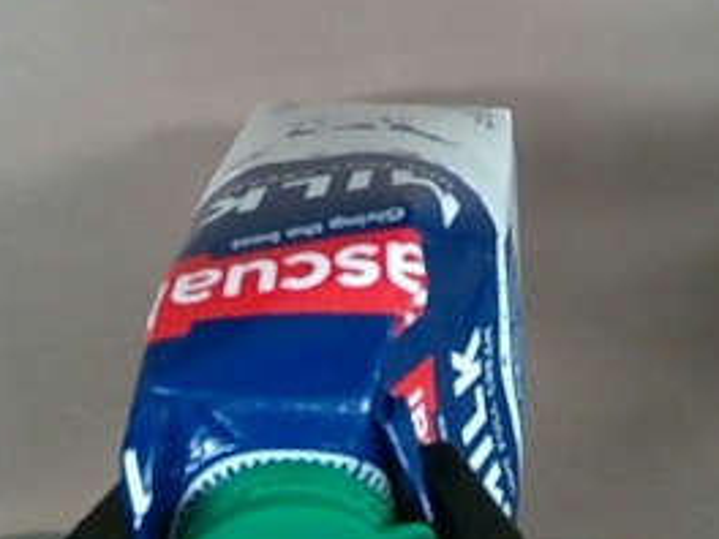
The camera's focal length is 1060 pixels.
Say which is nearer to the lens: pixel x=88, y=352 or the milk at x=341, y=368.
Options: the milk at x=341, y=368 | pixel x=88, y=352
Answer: the milk at x=341, y=368
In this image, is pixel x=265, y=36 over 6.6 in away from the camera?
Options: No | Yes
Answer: Yes
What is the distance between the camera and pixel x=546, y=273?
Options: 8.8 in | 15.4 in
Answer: 15.4 in
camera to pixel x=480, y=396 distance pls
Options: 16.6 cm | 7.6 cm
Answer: 16.6 cm
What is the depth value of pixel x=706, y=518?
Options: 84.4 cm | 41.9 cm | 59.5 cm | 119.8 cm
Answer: 41.9 cm
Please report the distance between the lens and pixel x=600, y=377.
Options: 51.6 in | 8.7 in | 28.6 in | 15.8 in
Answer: 15.8 in
